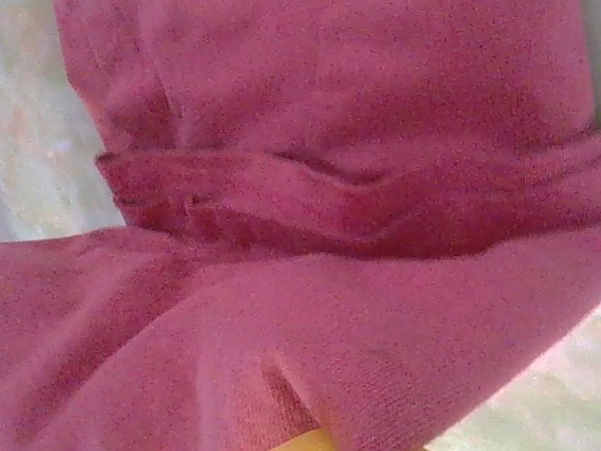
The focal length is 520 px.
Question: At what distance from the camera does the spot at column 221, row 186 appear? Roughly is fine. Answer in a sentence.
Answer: From where the picture was taken, the spot at column 221, row 186 is about 23 cm away.

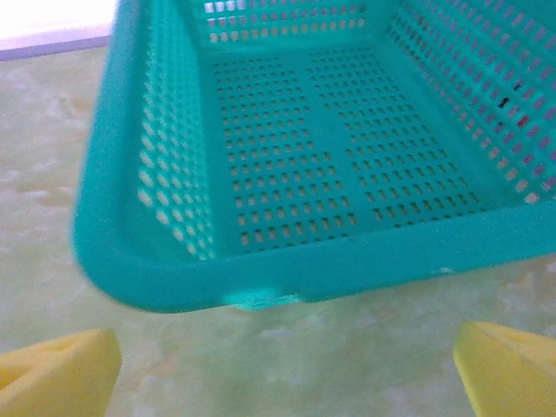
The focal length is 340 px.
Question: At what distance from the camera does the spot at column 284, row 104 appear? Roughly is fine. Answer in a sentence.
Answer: From where the picture was taken, the spot at column 284, row 104 is about 30 cm away.

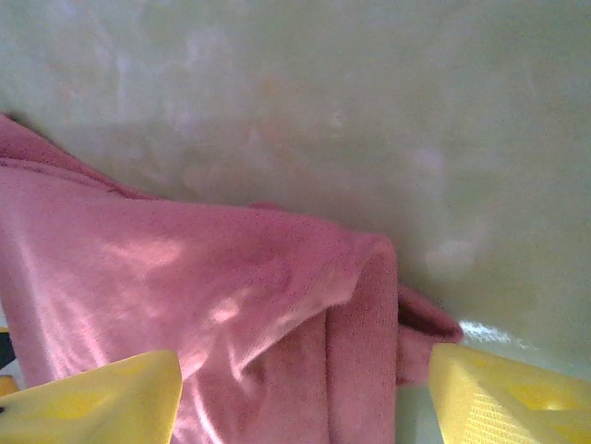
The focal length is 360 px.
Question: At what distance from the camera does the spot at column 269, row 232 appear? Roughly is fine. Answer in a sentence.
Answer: From where the picture was taken, the spot at column 269, row 232 is about 10 cm away.

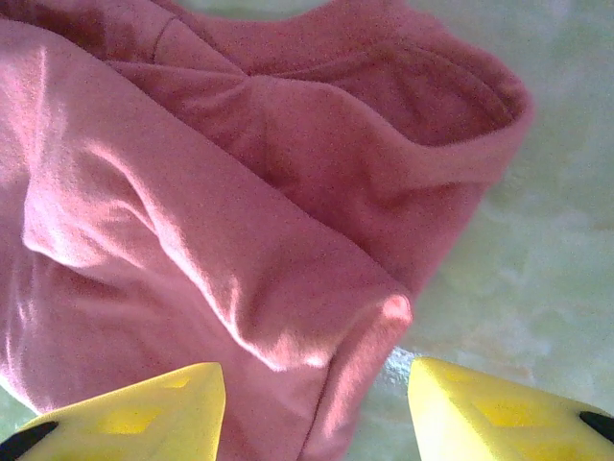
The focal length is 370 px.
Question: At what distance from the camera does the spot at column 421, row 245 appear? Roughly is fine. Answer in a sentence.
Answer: From where the picture was taken, the spot at column 421, row 245 is about 13 cm away.

